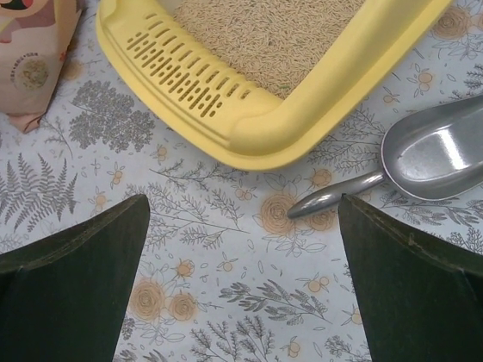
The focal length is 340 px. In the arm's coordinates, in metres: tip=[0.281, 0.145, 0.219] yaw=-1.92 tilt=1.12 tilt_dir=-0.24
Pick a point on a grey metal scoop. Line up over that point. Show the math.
Grey metal scoop: pixel (446, 148)
Going straight down, the gripper lands at: (293, 223)
Offset right in the image: about 0.150 m
Offset up in the image: about 0.068 m
Image right, in the arm's axes = (cos(yaw), sin(yaw)) = (cos(-1.92), sin(-1.92)) = (-0.342, -0.940)
Image up, in the arm's axes = (-sin(yaw), cos(yaw)) = (0.940, -0.342)
Move = offset right * image right + offset up * image up = 0.150 * (-0.342, -0.940) + 0.068 * (0.940, -0.342) = (0.013, -0.164) m
New position = tip + move = (0.281, 0.145) + (0.013, -0.164) = (0.294, -0.019) m
Distance to move = sqrt(0.013^2 + (-0.164)^2) = 0.165 m
Lined up before the move (within 0.02 m)? 0.165 >= 0.02, so no
